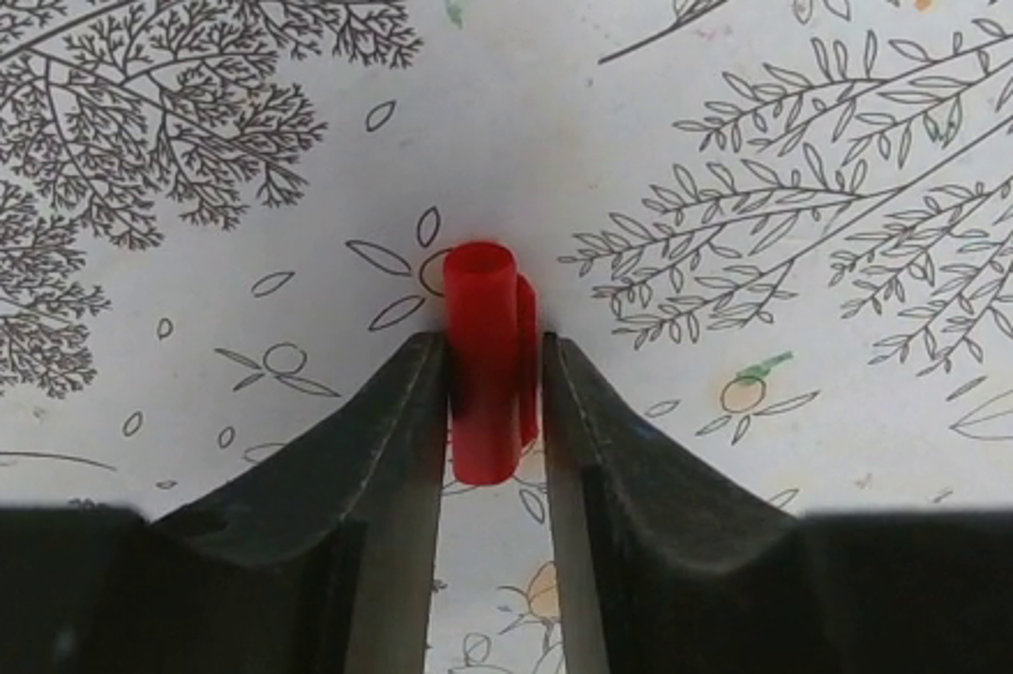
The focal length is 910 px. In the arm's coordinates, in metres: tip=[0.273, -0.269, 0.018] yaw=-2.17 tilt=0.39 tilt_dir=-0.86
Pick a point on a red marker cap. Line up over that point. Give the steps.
Red marker cap: at (490, 303)
Where the gripper would land: (492, 353)
Gap right in the picture: about -0.002 m
Gap up in the picture: about 0.015 m
Picture right, in the arm's axes = (cos(yaw), sin(yaw)) = (cos(-2.17), sin(-2.17)) = (-0.564, -0.826)
Picture up, in the arm's axes = (-sin(yaw), cos(yaw)) = (0.826, -0.564)
Move = gap right * picture right + gap up * picture up = -0.002 * (-0.564, -0.826) + 0.015 * (0.826, -0.564) = (0.014, -0.007) m
Goal = tip + move = (0.273, -0.269) + (0.014, -0.007) = (0.287, -0.276) m
Distance to move = sqrt(0.014^2 + (-0.007)^2) = 0.016 m
Lined up before moving (within 0.02 m)? 0.016 < 0.02, so yes
